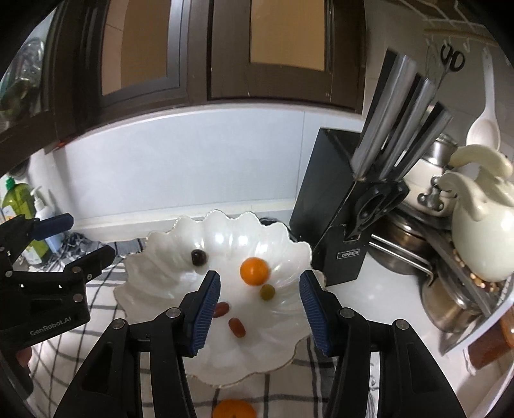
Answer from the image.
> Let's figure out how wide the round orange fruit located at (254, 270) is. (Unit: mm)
about 45 mm
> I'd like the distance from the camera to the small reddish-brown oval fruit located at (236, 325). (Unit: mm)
about 232 mm
